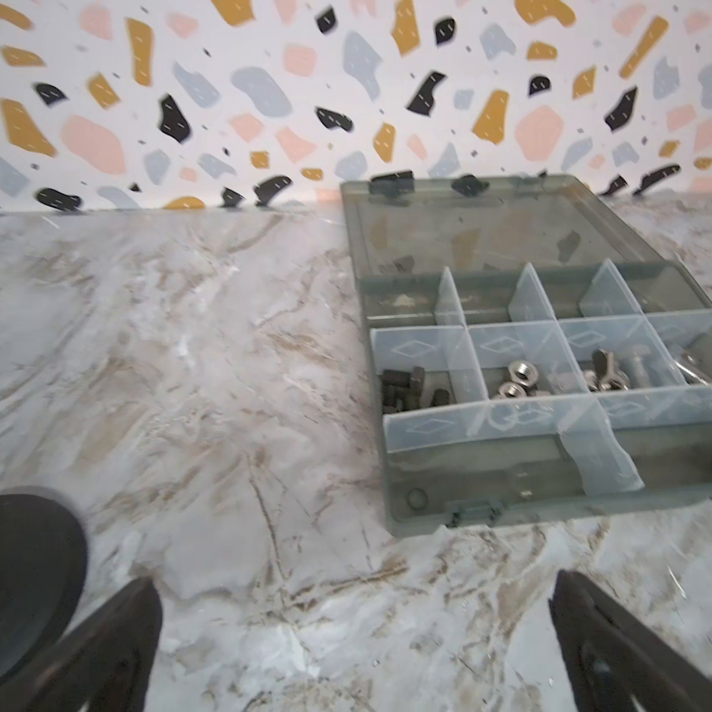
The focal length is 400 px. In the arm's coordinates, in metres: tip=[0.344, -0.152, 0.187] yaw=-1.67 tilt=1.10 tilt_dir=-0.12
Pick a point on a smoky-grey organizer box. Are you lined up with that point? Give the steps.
Smoky-grey organizer box: pixel (470, 280)
Where the gripper would land if lowered vertically: (346, 647)
Error right in the picture ≈ 0.106 m
Error up in the picture ≈ 0.255 m
Picture right, in the arm's axes = (cos(yaw), sin(yaw)) = (cos(-1.67), sin(-1.67)) = (-0.099, -0.995)
Picture up, in the arm's axes = (-sin(yaw), cos(yaw)) = (0.995, -0.099)
Move = error right · picture right + error up · picture up = 0.106 · (-0.099, -0.995) + 0.255 · (0.995, -0.099) = (0.243, -0.131) m
Goal = tip + move = (0.344, -0.152) + (0.243, -0.131) = (0.587, -0.283) m
Distance to move = √(0.243² + (-0.131)²) = 0.276 m
Lined up (within 0.02 m)? 0.276 ≥ 0.02, so no
